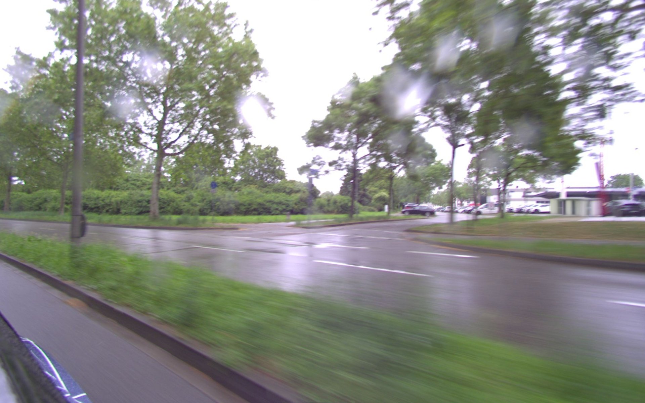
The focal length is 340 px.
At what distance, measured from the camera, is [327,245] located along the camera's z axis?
11.7m

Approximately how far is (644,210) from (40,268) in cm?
4082

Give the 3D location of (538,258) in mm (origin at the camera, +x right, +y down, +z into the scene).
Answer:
(5455, 1385, 8280)

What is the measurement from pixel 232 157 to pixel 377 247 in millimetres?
18943

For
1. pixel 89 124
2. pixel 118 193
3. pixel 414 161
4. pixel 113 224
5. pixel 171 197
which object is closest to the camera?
pixel 113 224

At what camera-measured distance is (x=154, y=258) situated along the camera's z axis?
23303 millimetres

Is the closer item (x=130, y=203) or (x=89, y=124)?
(x=89, y=124)

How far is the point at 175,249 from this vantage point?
1166 cm

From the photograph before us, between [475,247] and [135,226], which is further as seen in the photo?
[135,226]

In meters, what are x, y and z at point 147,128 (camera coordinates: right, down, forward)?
(-12.85, -5.30, 25.42)

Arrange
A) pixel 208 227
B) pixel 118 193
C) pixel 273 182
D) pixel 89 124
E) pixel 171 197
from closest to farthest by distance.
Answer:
pixel 208 227
pixel 89 124
pixel 171 197
pixel 118 193
pixel 273 182

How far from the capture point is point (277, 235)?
16.4m

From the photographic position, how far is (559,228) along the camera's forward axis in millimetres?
14202

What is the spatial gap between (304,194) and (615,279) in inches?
1407

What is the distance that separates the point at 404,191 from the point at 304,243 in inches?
1671

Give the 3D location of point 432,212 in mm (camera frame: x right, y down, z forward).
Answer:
(15970, 1647, 46538)

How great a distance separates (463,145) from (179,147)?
72.0 feet

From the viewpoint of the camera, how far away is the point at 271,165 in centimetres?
5517

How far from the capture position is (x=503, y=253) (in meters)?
9.06

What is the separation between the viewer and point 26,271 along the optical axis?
24.9 feet

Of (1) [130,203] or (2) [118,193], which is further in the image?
(2) [118,193]

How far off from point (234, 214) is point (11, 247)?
99.6 ft

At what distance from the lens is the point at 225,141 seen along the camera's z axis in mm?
21162
